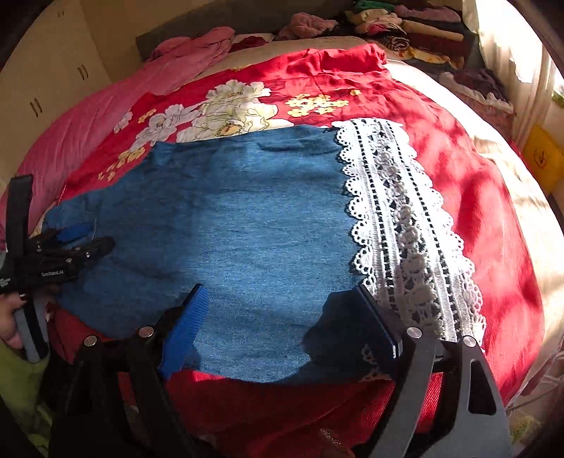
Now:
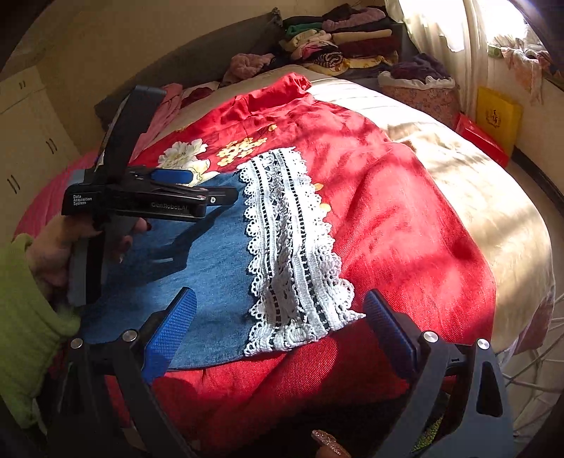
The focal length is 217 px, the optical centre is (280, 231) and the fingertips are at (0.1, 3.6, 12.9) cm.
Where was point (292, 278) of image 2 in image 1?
[435, 303]
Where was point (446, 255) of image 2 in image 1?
[519, 293]
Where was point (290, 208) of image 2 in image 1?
[411, 198]
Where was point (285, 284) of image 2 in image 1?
[419, 304]
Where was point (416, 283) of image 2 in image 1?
[509, 317]
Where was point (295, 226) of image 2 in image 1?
[425, 227]
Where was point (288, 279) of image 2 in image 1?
[429, 301]
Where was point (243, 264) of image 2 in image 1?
[342, 253]
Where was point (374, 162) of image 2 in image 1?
[474, 172]
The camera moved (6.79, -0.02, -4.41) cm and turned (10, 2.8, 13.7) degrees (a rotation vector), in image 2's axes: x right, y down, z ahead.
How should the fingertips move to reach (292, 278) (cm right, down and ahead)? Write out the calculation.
Match in image 1: (435, 303)
Lens distortion: too large to triangulate
Depth by eye: about 12.0 cm
Right of the camera = (x - centre x) * depth / focal length = (292 - 280) * 12.0 / 217 = 0.7 cm
Down from the camera = (y - centre y) * depth / focal length = (278 - 231) * 12.0 / 217 = 2.6 cm
From the fingertips = (right, down, depth) - fingertips = (0.7, 2.6, 12.0) - (0.1, 3.6, 12.9) = (0.6, -1.0, -0.9) cm
Is that point where the fingertips would close? maybe
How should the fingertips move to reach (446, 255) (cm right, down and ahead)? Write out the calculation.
Match in image 1: (519, 293)
Lens distortion: too large to triangulate
Depth by eye: about 13.0 cm
Right of the camera: about 12.8 cm
Down from the camera: about 1.8 cm
From the fingertips = (right, down, depth) - fingertips = (12.8, 1.8, 13.0) - (0.1, 3.6, 12.9) = (12.7, -1.8, 0.1) cm
Is that point where the fingertips would close? no
